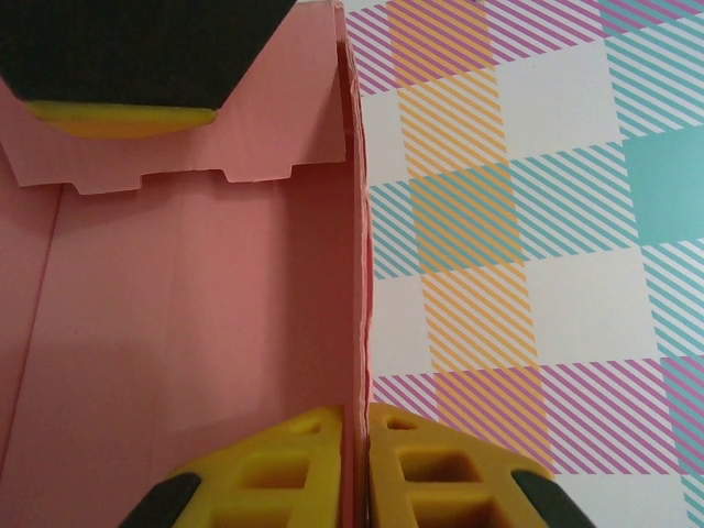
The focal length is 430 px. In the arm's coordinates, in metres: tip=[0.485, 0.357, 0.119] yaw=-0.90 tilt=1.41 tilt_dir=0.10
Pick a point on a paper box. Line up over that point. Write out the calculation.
Paper box: pixel (198, 330)
Going straight down, the gripper lands at: (102, 441)
Offset right in the picture: about 0.000 m
Offset up in the picture: about 0.028 m
Picture right, in the arm's axes = (cos(yaw), sin(yaw)) = (cos(-0.90), sin(-0.90)) = (0.622, -0.783)
Picture up, in the arm's axes = (-sin(yaw), cos(yaw)) = (0.783, 0.622)
Move = offset right * picture right + offset up * picture up = 0.000 * (0.622, -0.783) + 0.028 * (0.783, 0.622) = (0.022, 0.017) m
Target = tip + move = (0.485, 0.357) + (0.022, 0.017) = (0.507, 0.374) m
Distance to move = sqrt(0.022^2 + 0.017^2) = 0.028 m
Lined up before the move (within 0.02 m)? 0.028 >= 0.02, so no
